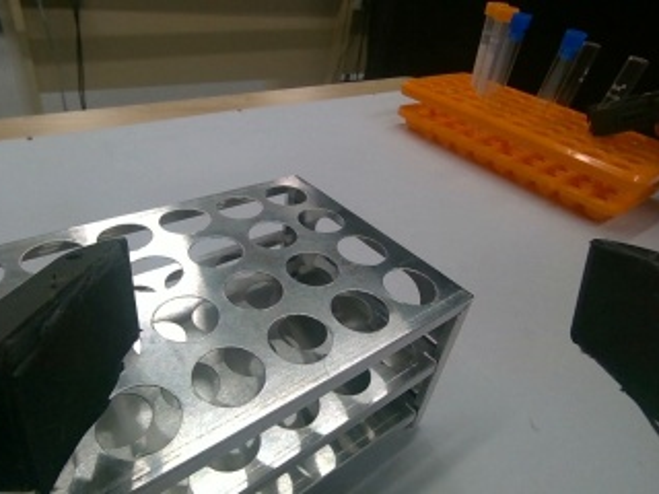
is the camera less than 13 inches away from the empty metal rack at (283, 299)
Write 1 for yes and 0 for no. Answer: 1
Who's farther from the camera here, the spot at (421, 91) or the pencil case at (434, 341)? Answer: I can't tell, because I don't see any pencil case.
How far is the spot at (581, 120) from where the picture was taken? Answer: 17.6 inches
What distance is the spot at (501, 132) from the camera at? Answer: 16.1 inches
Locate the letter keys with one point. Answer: I can't find the letter keys in this picture.
